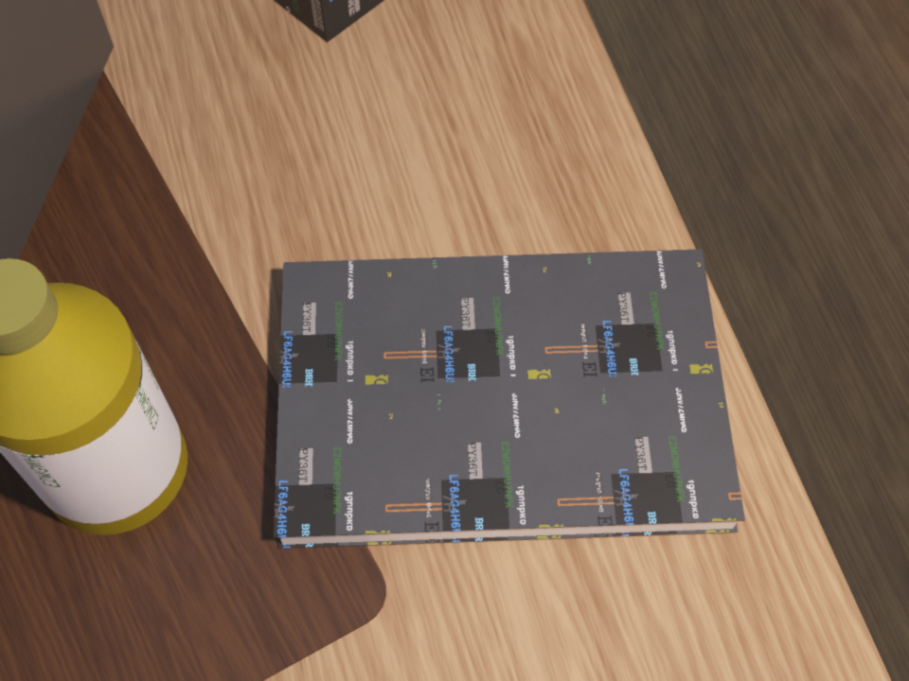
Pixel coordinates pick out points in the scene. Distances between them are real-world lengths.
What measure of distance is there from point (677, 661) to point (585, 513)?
7.1cm

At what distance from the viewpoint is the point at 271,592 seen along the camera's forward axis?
0.51 metres

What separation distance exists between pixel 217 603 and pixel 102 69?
304 millimetres

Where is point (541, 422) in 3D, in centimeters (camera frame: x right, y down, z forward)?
(3.8, 3.6, 52.7)

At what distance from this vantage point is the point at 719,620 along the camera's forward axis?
503 millimetres

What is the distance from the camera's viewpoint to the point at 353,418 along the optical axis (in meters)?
0.53

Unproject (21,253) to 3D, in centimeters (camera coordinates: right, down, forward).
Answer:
(-21.3, -4.3, 58.7)

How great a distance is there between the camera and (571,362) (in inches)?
21.30

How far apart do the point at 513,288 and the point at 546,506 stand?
0.355 feet

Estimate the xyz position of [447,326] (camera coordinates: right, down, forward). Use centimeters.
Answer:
(-0.3, -0.6, 55.0)

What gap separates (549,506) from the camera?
509 millimetres

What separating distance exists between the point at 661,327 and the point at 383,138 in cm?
18.1

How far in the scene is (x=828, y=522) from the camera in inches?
31.89

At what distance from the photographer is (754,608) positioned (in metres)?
0.51

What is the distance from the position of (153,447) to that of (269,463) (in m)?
0.06

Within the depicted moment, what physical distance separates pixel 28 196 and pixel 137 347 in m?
0.17

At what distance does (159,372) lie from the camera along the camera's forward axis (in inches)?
21.91

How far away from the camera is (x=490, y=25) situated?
2.163ft
